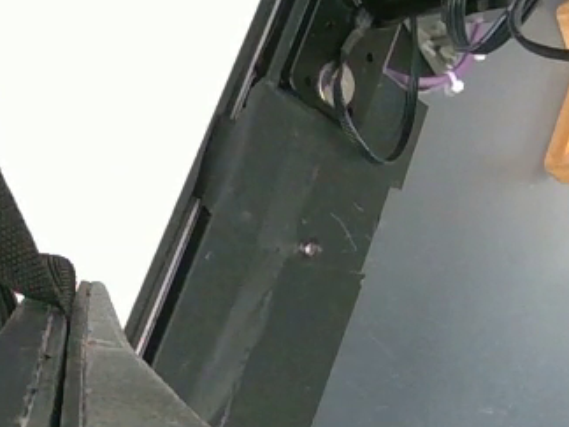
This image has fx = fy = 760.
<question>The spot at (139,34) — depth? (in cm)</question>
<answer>41.6 cm.</answer>
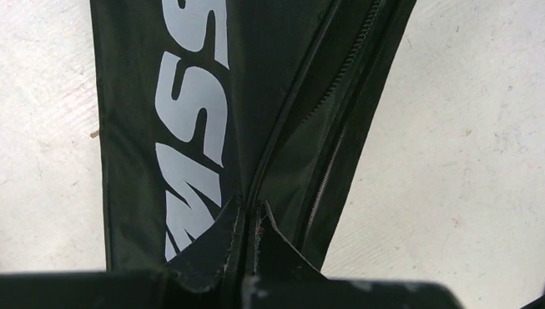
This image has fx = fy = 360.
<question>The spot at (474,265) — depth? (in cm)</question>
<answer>32.2 cm.</answer>
